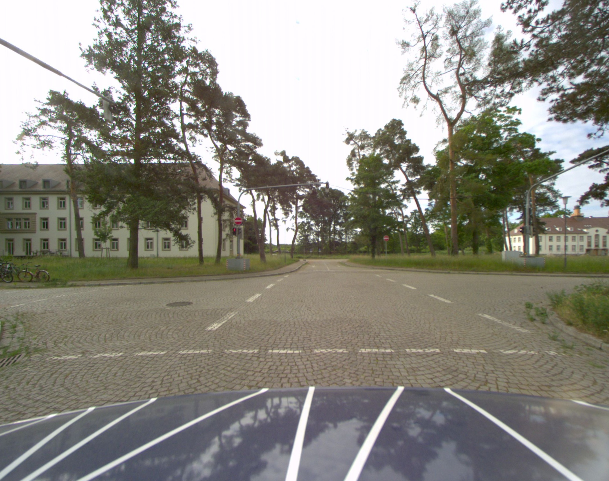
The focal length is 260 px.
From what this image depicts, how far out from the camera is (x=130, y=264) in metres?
19.9

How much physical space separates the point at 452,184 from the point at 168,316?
24.8 metres

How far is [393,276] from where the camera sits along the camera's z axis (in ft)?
59.4

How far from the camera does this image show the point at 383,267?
90.2 feet

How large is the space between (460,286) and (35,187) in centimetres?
6494

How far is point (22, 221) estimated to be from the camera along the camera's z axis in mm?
46297

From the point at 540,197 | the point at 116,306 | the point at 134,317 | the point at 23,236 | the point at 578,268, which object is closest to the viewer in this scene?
the point at 134,317

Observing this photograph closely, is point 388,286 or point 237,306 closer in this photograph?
point 237,306

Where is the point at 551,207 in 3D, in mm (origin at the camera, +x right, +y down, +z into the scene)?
(54346, -7213, 56495)

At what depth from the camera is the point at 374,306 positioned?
8.00 metres

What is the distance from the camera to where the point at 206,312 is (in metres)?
7.43

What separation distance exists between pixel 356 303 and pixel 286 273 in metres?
13.1

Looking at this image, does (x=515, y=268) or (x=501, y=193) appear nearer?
(x=515, y=268)

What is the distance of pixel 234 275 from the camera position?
18.6m

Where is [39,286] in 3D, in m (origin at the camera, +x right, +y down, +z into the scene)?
(-12.53, 2.20, 12.81)

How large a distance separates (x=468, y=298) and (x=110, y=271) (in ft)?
64.0

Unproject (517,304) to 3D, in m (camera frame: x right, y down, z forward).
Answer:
(6.97, 2.07, 8.27)

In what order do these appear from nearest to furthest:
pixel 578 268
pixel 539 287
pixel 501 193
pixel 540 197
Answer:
1. pixel 539 287
2. pixel 578 268
3. pixel 501 193
4. pixel 540 197

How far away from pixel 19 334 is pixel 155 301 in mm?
3356

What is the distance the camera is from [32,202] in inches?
1820

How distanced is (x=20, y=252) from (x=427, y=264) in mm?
63308

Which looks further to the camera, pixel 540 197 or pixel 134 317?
pixel 540 197

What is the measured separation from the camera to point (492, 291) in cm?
1103
